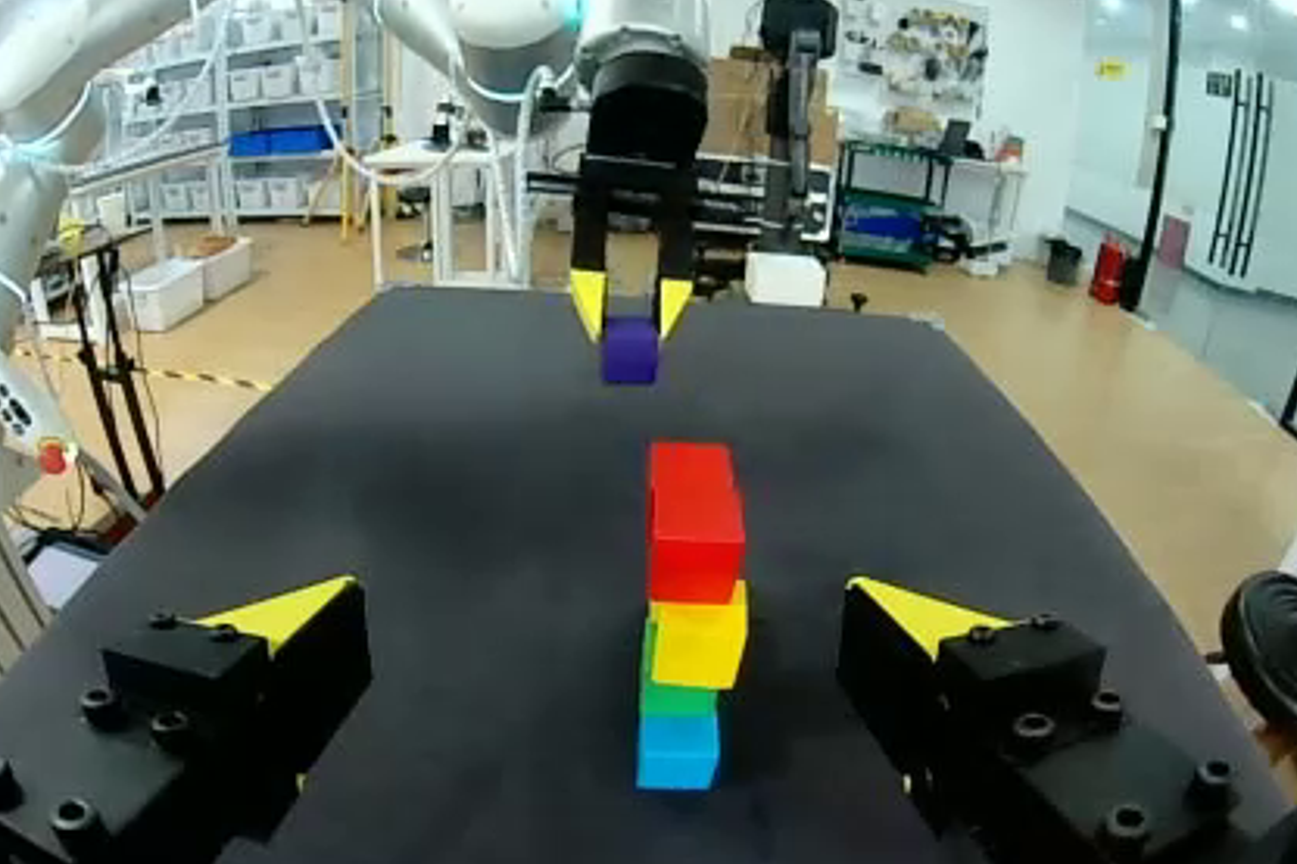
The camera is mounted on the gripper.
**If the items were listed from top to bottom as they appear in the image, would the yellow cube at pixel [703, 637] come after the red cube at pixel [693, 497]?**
yes

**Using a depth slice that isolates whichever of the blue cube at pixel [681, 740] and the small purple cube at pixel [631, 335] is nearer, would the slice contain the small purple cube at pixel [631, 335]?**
no

